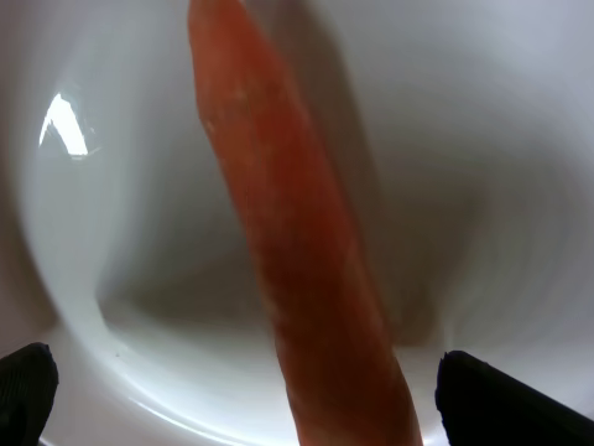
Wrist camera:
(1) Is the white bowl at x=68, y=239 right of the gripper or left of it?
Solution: Left
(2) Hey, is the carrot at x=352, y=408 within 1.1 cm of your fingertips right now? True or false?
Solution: False
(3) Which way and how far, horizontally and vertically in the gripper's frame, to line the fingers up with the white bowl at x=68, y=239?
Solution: 4.2 cm to the left, then 2.7 cm up
